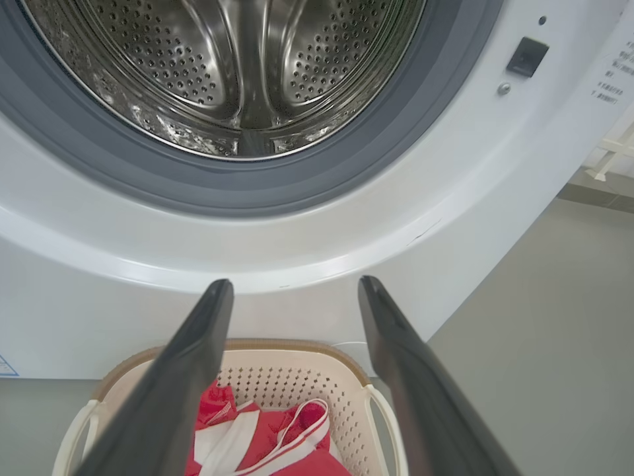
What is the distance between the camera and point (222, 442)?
It's roughly 33.5 centimetres from the lens.

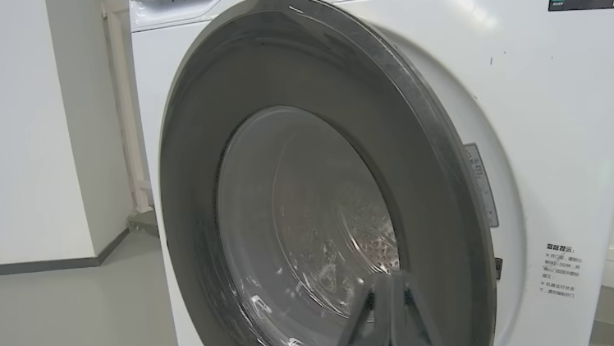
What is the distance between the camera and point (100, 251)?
It's roughly 195.7 centimetres from the lens.

